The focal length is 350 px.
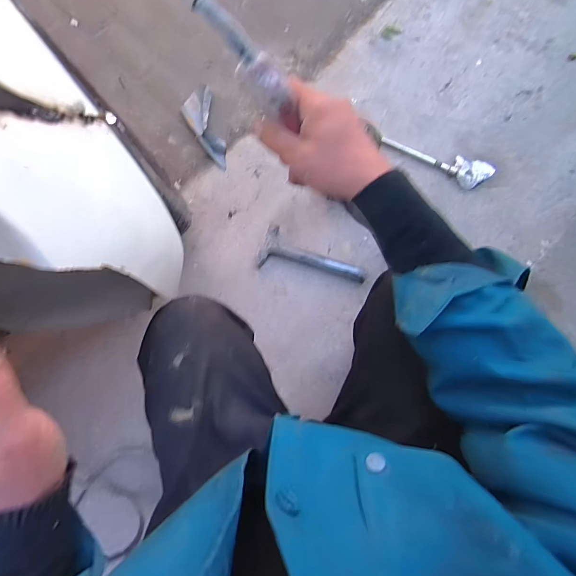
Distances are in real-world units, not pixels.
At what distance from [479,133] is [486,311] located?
0.918 meters

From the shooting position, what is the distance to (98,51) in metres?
1.015

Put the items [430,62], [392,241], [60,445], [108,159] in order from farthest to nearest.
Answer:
[430,62]
[108,159]
[392,241]
[60,445]

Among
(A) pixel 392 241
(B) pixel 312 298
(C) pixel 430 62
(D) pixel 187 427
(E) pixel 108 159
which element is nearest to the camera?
(A) pixel 392 241

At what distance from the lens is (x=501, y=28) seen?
1.036 meters

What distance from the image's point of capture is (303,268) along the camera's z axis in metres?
0.923

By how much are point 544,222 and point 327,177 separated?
89.3 centimetres

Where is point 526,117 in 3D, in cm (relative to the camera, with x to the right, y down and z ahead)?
(70.5, -50.6, 96.6)

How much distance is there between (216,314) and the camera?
567 millimetres

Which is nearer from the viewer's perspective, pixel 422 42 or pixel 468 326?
pixel 468 326

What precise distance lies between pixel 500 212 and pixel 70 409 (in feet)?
3.972

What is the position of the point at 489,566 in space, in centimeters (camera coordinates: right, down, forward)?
(10.8, 14.7, 19.6)

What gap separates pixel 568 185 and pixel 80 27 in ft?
4.878

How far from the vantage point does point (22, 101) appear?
0.312 metres

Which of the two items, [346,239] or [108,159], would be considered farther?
[346,239]

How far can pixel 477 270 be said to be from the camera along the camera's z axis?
296 millimetres

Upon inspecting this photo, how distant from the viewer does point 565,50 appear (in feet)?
3.263

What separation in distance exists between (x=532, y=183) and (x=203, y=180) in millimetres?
944

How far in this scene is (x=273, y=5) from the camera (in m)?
1.055

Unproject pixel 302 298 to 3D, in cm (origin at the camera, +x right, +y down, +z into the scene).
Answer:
(3.9, 2.2, 92.4)

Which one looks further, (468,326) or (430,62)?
(430,62)

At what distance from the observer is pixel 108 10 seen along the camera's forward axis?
1019 mm

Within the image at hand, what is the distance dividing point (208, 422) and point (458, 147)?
3.155 ft
